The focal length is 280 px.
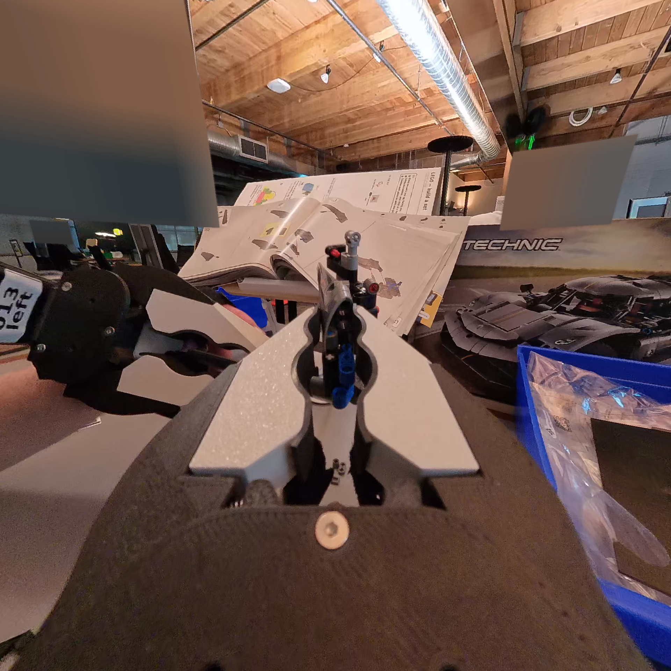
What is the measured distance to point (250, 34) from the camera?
135.13 inches

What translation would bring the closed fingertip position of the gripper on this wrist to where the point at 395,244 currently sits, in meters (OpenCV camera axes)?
(0.095, -0.130, 0.293)

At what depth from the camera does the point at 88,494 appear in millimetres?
279

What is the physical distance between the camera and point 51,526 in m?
0.247

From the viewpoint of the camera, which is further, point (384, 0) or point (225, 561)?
point (384, 0)

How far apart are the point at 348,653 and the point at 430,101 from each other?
6206 millimetres

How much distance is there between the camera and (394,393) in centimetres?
8.3

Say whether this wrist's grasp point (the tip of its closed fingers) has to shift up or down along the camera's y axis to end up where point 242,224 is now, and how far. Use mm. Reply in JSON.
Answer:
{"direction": "up", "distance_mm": 203}

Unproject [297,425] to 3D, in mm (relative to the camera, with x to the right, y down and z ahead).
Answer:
(-10, 23, 73)

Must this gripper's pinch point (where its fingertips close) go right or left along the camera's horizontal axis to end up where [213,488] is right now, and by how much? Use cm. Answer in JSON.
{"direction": "left", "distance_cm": 2.6}

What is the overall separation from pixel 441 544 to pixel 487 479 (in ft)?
0.068

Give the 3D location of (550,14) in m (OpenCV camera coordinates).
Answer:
(2.309, -3.440, 3.017)

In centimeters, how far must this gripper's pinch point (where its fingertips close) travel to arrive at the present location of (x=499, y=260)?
36.1

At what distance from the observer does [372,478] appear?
291mm

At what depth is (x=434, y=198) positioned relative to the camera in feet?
1.564

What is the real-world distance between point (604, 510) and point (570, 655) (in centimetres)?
22.8

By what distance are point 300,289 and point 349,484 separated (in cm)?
27.9

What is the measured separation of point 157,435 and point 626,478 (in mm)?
369

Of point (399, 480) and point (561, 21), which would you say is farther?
point (561, 21)

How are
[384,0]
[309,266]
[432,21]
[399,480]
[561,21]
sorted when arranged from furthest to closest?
[561,21]
[432,21]
[384,0]
[309,266]
[399,480]

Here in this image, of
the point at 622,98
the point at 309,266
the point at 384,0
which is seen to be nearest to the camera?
the point at 309,266

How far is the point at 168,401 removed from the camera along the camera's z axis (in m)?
0.166

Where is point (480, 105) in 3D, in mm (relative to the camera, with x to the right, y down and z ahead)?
(2078, -3298, 4028)

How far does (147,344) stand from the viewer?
0.189 meters

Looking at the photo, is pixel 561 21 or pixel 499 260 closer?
pixel 499 260

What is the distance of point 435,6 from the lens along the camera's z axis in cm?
256.4

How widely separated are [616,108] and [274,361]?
768.6cm
